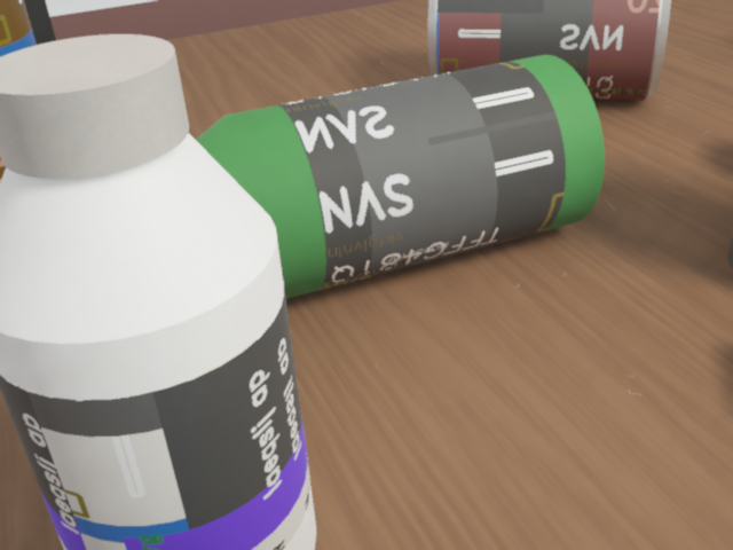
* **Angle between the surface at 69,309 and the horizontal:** 58°
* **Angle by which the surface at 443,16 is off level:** 72°
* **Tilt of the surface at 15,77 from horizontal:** 0°
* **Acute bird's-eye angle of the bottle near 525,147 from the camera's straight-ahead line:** 71°
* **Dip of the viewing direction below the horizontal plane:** 32°
